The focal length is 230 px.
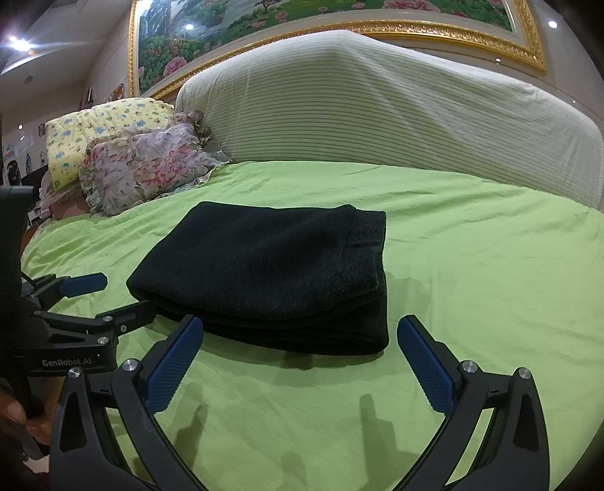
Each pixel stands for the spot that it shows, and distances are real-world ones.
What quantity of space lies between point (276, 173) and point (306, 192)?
13.0 centimetres

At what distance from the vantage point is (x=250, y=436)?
0.116 metres

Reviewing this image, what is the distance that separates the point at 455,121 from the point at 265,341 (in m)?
0.545

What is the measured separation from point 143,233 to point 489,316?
53.2cm

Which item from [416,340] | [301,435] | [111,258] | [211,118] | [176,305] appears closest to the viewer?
[416,340]

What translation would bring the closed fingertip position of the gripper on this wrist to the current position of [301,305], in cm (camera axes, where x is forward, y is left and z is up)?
(2.0, 0.0, -0.1)

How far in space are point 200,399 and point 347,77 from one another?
0.591 m

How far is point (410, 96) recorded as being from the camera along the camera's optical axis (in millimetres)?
380

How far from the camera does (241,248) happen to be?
0.198m

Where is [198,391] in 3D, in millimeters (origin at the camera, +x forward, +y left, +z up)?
(146, 80, -113)

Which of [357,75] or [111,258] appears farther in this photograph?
[357,75]

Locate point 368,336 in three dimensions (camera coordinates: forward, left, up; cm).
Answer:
(15.1, -4.9, -6.2)

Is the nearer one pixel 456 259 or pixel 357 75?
pixel 456 259

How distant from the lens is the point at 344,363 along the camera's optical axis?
0.160 m

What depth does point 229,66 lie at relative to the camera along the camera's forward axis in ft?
1.671

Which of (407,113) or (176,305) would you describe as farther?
(407,113)

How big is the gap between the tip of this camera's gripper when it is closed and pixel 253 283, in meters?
0.054

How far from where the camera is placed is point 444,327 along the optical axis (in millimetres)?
160

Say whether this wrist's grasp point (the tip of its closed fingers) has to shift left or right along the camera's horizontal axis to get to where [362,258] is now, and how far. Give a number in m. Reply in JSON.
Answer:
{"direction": "right", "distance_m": 0.043}

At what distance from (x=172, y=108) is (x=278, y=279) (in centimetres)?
93.8

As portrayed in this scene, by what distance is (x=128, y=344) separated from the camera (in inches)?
6.91

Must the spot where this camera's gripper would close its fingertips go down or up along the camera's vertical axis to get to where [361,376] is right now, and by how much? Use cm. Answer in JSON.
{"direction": "down", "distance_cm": 5.7}

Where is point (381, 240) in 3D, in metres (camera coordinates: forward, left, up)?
(0.175, -0.065, 0.006)

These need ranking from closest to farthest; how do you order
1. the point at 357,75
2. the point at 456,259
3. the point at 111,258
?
1. the point at 456,259
2. the point at 111,258
3. the point at 357,75

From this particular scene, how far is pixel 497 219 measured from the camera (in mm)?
279

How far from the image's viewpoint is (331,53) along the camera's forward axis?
384 mm

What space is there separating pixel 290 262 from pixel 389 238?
17.3cm
